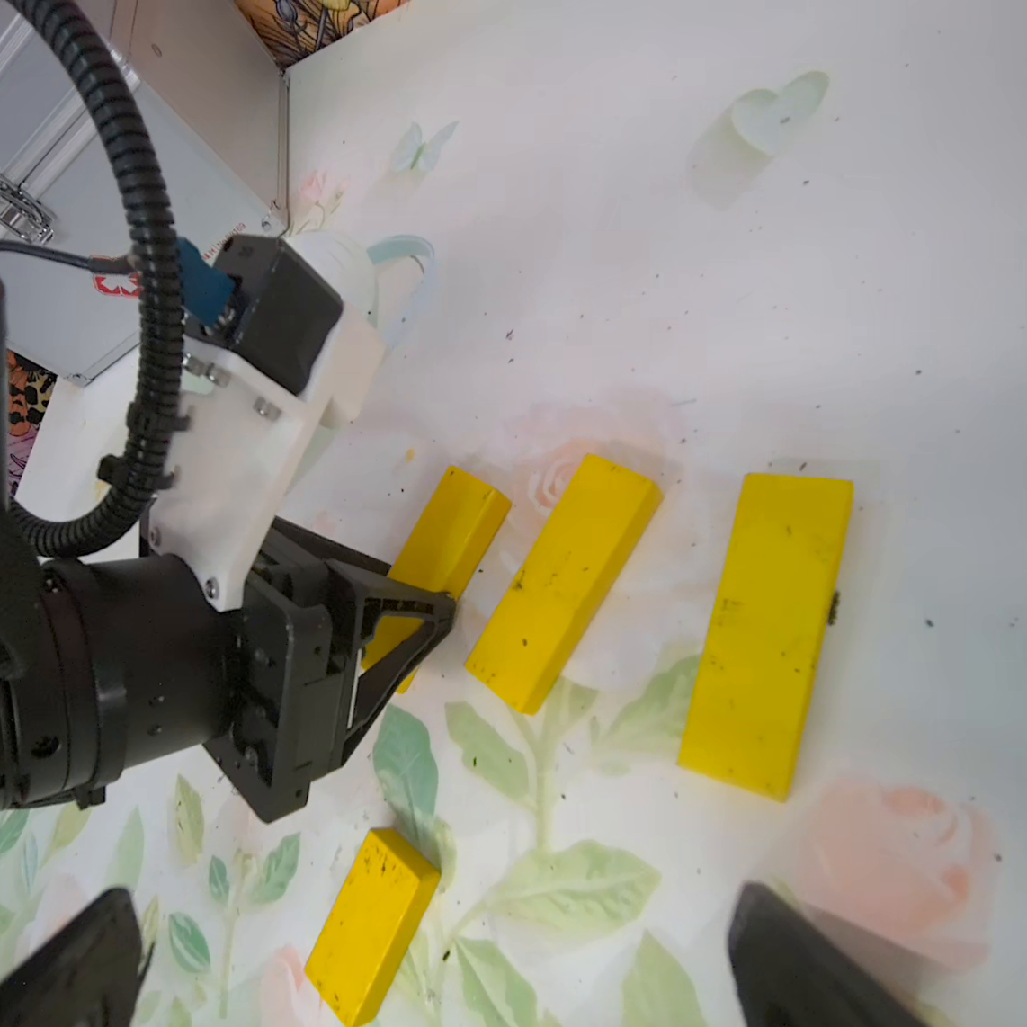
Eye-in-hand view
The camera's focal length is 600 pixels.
I'd like to know the width of the separate yellow block at 385,893. Measure in centimetres. Reply in plain English.

The true width of the separate yellow block at 385,893 is 3.4 cm.

